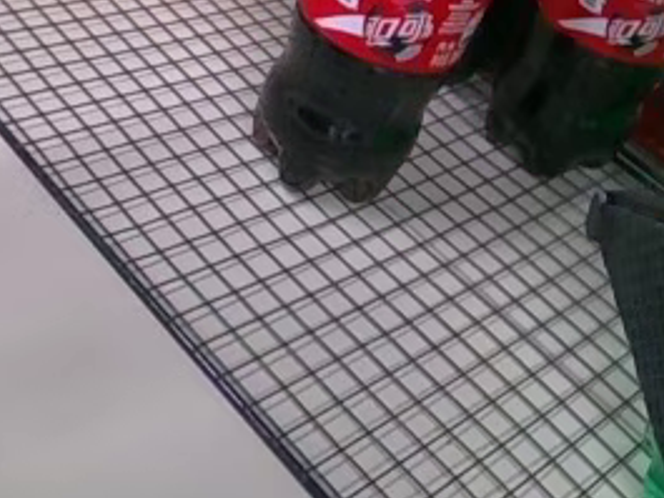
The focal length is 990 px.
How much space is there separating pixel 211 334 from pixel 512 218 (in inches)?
6.48

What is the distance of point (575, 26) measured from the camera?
1.333 ft

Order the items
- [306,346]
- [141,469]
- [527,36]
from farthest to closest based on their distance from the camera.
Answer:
[527,36] > [306,346] > [141,469]

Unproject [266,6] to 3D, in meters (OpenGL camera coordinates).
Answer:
(-0.031, 0.118, -0.474)

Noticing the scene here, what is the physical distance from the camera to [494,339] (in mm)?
368

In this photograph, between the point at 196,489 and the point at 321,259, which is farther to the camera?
the point at 321,259

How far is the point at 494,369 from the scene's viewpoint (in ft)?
1.186

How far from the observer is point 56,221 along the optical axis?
12.78 inches

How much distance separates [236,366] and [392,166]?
0.383ft

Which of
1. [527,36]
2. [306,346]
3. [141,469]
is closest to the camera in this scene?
[141,469]

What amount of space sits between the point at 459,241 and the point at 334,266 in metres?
0.063

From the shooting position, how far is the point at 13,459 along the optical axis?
0.258 metres

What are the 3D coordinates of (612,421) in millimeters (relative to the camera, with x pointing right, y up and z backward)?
(95, -59, -365)

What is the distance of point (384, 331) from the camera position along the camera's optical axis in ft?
1.157

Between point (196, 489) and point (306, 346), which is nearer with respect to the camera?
point (196, 489)

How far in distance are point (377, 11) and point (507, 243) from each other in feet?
0.409

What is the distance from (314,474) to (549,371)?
0.113 m

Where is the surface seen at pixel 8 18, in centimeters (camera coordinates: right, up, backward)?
(-13.4, 9.6, -39.2)

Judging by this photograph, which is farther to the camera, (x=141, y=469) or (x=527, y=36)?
(x=527, y=36)

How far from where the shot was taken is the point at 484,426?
340mm

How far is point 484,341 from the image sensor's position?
0.369m

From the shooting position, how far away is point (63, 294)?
11.96 inches
